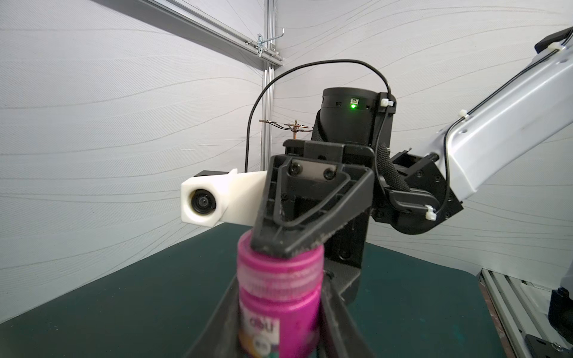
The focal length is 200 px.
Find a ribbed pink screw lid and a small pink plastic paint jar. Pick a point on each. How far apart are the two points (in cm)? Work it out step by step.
Ribbed pink screw lid: at (280, 263), depth ≈ 7.0 cm
Small pink plastic paint jar: at (278, 310), depth ≈ 6.9 cm
Gap in the image plane ≈ 1.5 cm
Depth gap = 7.0 - 6.9 = 0.1 cm
Total distance = √(gap in the image plane² + depth gap²) = √(1.5² + 0.1²) = 1.5 cm
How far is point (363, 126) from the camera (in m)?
0.170
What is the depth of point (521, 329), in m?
0.370
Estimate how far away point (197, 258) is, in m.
0.518
